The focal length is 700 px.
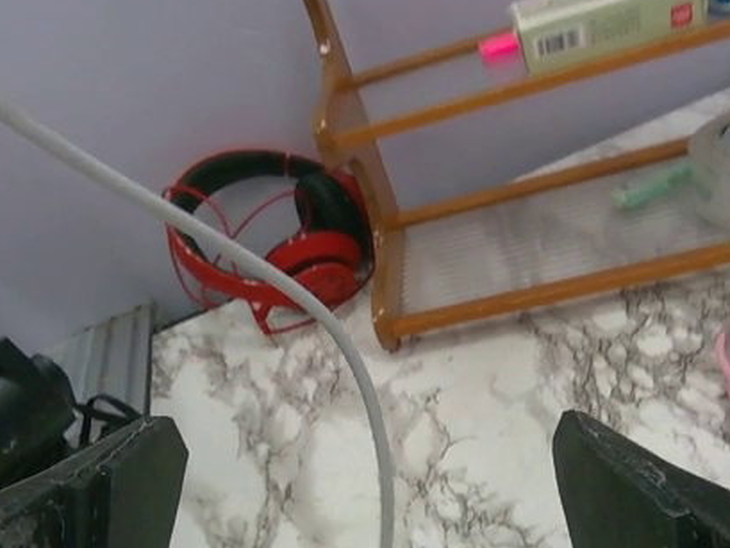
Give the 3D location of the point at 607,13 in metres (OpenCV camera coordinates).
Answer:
(0.151, -0.161, 0.443)

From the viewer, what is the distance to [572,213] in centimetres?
60.4

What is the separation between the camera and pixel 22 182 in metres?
0.666

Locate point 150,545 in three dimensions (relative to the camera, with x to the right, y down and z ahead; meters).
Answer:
(-0.041, 0.051, 0.129)

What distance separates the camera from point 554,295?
0.489m

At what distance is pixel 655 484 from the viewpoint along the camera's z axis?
0.094 metres

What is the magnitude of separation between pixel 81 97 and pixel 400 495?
459mm

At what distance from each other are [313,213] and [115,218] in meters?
0.207

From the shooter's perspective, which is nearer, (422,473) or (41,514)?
(41,514)

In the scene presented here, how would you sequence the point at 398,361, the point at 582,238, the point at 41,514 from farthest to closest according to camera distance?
1. the point at 582,238
2. the point at 398,361
3. the point at 41,514

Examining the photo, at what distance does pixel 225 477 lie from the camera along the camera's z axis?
48.1cm

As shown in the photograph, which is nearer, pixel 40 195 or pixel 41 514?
pixel 41 514

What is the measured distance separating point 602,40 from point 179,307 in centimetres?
49.6

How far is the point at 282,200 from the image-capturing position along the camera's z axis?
0.697 metres

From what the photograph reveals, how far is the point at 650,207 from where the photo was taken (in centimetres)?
56.2

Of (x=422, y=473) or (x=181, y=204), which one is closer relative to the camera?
(x=422, y=473)

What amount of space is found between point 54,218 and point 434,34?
402 mm

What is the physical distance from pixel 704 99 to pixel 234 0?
467mm

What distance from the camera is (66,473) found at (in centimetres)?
10.6

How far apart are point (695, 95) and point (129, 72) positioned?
0.558 m

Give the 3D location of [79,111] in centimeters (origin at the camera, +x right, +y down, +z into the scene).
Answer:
(-25.6, -14.4, 64.8)

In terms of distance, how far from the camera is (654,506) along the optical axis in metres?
0.088

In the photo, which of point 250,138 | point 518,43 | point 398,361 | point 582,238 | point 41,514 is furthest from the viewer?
point 250,138
